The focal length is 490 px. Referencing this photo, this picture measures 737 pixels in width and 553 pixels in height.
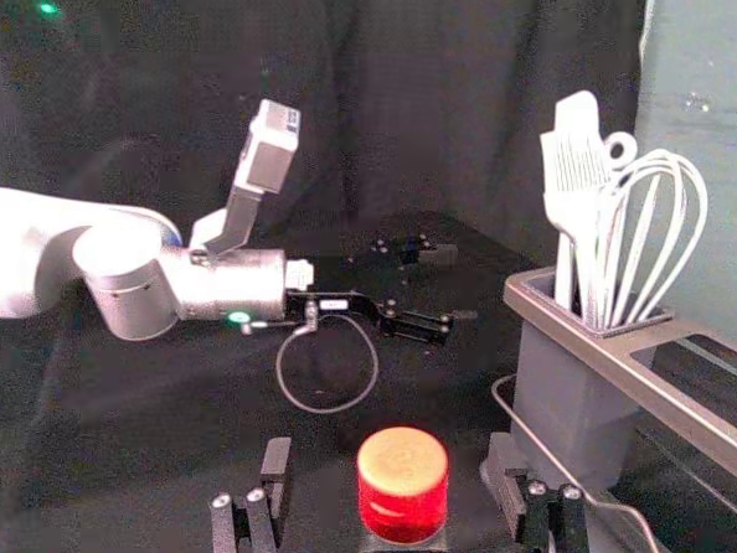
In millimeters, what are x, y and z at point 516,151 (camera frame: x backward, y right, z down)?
(-866, 262, -221)

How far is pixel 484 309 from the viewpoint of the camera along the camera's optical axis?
1.895 ft

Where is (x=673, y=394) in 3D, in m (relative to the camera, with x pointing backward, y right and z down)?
(-0.196, 0.121, 0.047)

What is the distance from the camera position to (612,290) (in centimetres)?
25.6

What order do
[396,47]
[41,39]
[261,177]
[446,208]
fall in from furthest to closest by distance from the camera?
[446,208], [396,47], [41,39], [261,177]

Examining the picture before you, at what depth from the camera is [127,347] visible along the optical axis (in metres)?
0.520

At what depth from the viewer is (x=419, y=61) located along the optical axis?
764 mm

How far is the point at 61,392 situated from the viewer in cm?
45.8

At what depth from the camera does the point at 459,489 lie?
35.3cm

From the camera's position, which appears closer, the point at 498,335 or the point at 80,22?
the point at 498,335

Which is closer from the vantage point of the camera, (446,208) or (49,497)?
(49,497)

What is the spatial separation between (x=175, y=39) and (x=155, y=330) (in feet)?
1.556

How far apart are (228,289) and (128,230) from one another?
91 mm

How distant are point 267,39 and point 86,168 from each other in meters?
0.328

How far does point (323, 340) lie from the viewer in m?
0.527

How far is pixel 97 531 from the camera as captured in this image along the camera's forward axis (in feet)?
1.066

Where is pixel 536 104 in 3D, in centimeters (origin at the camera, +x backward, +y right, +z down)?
(-82.9, 28.5, -29.2)

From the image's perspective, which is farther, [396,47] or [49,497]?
[396,47]

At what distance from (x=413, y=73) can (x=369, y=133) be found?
11.5 centimetres

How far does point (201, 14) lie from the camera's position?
65.4 centimetres

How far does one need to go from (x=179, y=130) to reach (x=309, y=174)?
0.679ft

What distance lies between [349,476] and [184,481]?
0.123 metres

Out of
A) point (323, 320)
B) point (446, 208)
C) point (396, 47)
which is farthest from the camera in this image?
point (446, 208)
